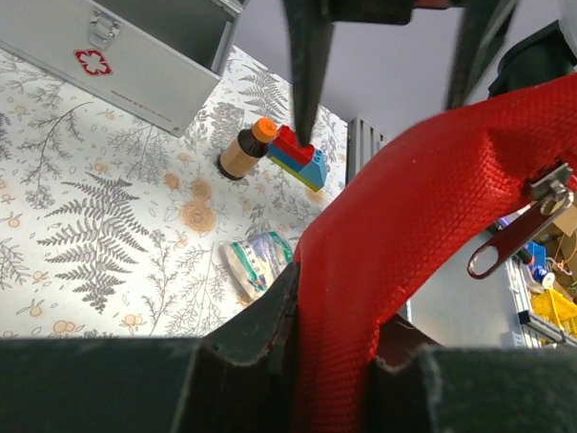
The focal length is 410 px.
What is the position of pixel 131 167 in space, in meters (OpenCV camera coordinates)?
(-0.185, -0.058, 0.507)

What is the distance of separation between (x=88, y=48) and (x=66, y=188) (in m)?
0.157

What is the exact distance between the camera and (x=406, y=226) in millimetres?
74

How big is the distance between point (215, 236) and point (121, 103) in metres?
0.202

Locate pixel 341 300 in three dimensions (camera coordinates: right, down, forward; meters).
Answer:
(0.010, 0.016, 0.077)

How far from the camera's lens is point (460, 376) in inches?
1.21

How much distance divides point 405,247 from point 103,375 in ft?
0.173

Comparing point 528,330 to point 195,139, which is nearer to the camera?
point 195,139

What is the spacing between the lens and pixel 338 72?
798 millimetres

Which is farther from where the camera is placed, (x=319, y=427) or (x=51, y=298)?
(x=51, y=298)

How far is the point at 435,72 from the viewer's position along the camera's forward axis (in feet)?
2.537

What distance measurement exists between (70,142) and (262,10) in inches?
16.15

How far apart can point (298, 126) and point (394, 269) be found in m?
0.109

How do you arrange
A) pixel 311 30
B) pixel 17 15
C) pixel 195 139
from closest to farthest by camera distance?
pixel 311 30 → pixel 17 15 → pixel 195 139

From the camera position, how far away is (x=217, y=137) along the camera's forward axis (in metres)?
0.613

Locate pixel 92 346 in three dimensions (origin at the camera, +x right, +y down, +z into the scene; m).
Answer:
(-0.016, 0.011, 0.036)

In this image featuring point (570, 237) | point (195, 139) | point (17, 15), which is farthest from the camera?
point (570, 237)

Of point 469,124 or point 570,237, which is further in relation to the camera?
point 570,237

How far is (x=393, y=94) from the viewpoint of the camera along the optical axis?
0.824 meters

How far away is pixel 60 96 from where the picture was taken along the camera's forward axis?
1.636 ft

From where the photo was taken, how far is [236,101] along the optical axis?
2.210ft

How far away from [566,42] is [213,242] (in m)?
0.429

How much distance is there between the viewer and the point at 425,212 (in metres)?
0.073
